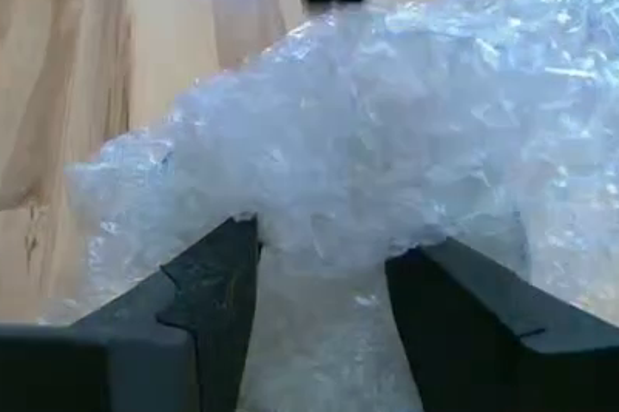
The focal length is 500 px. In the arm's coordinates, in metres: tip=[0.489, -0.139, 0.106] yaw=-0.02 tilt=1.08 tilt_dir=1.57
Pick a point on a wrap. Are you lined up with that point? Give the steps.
Wrap: pixel (397, 144)
Spot straight below the gripper: (323, 234)
Offset right in the picture ~ 0.014 m
Offset up in the picture ~ 0.003 m
Picture right, in the arm's axes = (cos(yaw), sin(yaw)) = (cos(-0.02), sin(-0.02)) = (1.000, -0.020)
Picture up, in the arm's axes = (-sin(yaw), cos(yaw)) = (0.020, 1.000)
Move = offset right * picture right + offset up * picture up = 0.014 * (1.000, -0.020) + 0.003 * (0.020, 1.000) = (0.014, 0.003) m
New position = tip + move = (0.489, -0.139) + (0.014, 0.003) = (0.503, -0.136) m
Length of the move = sqrt(0.014**2 + 0.003**2) = 0.014 m
Lined up (within 0.02 m)? 0.014 < 0.02, so yes
